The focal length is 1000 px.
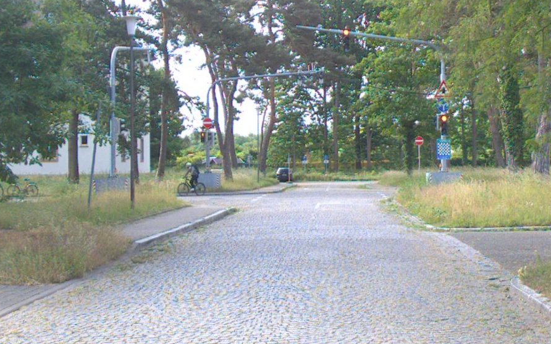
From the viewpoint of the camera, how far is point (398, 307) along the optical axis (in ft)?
35.2

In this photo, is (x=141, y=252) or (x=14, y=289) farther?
(x=141, y=252)

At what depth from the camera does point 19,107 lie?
16.9 metres

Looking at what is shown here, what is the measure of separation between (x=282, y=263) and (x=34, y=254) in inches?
147

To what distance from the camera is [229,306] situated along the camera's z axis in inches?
440

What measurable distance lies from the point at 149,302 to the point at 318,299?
1975 mm

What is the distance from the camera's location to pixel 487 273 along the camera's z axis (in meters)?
14.5

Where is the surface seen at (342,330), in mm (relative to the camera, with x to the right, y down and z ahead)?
(620, 1395, 9218)

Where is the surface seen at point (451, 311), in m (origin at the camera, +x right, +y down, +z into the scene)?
(1.87, 1.41, 10.47)

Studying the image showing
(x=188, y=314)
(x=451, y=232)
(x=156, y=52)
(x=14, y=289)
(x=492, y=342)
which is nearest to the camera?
(x=492, y=342)

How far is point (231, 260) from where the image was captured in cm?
1624

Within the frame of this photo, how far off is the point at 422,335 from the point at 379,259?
712 centimetres

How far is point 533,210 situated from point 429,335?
16.1 metres

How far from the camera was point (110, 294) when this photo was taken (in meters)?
13.0

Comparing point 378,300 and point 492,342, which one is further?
point 378,300

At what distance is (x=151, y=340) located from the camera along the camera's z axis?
29.6 feet

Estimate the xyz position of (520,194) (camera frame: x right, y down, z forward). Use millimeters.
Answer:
(6780, 601, 27230)

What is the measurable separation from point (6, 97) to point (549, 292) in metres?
9.35

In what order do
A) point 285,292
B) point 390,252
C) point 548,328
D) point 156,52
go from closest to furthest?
point 548,328 < point 285,292 < point 390,252 < point 156,52

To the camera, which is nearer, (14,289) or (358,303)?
(358,303)

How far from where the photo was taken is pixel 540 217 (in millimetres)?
23850

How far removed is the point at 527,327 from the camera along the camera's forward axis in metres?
9.60

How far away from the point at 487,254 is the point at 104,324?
347 inches
